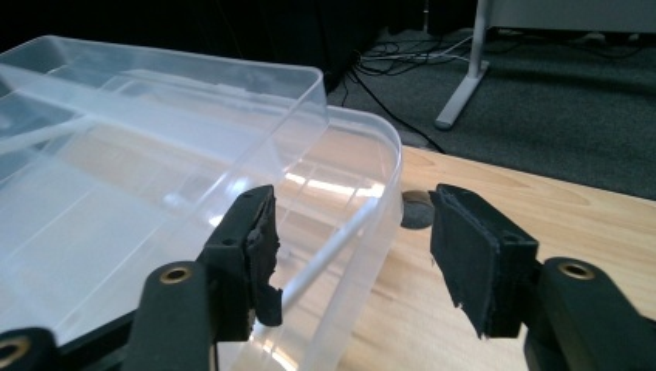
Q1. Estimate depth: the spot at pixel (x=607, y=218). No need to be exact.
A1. 29 cm

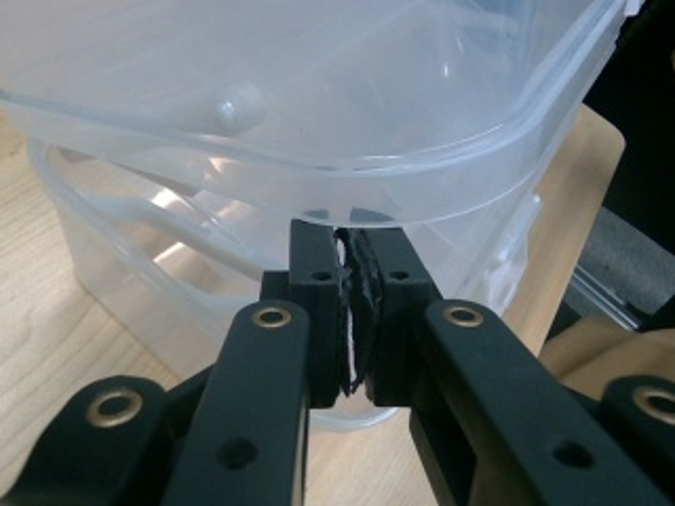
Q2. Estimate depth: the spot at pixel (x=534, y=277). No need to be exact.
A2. 38 cm

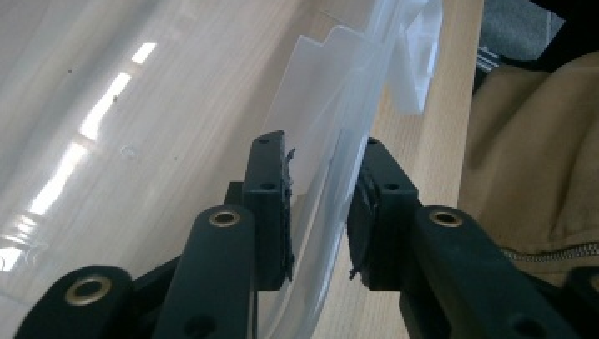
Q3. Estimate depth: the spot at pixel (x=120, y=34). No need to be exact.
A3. 19 cm

